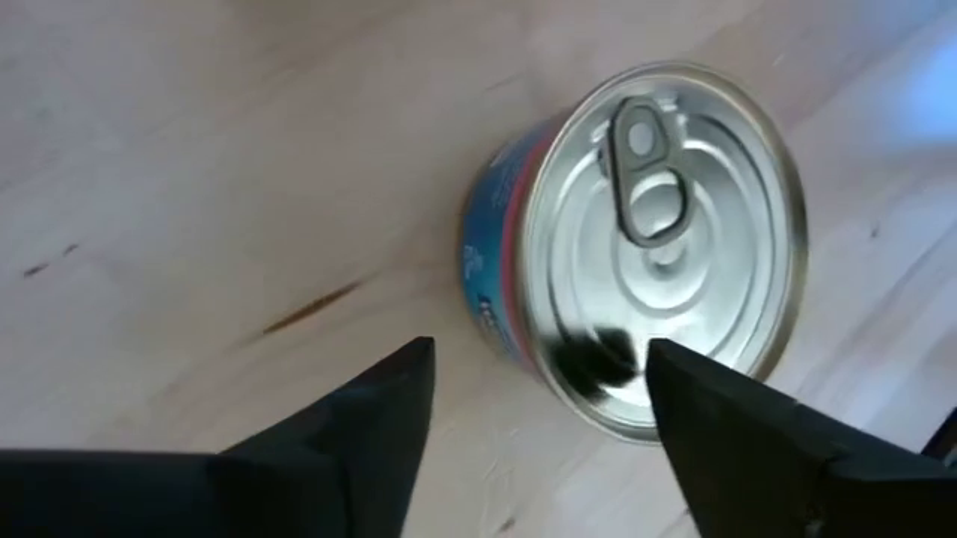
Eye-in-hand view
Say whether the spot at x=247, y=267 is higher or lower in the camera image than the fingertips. higher
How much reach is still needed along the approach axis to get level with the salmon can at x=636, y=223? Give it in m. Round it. 0.03 m
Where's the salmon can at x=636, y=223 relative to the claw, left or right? right
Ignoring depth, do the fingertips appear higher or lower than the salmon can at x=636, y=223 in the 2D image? lower
